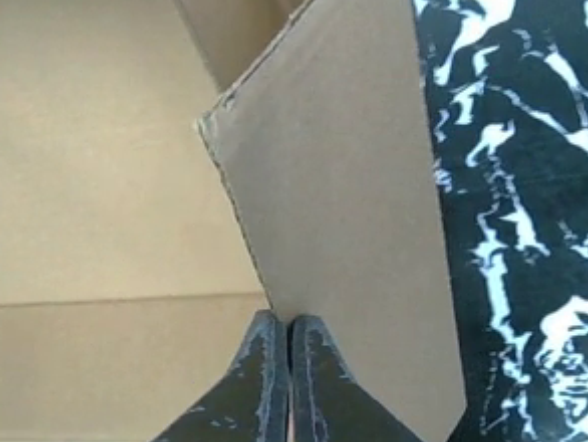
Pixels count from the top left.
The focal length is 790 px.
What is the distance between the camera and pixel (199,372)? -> roughly 0.290 meters
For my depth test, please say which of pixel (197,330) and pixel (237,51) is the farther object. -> pixel (197,330)
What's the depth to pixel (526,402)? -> roughly 0.292 meters
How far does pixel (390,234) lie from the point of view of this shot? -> roughly 0.176 meters
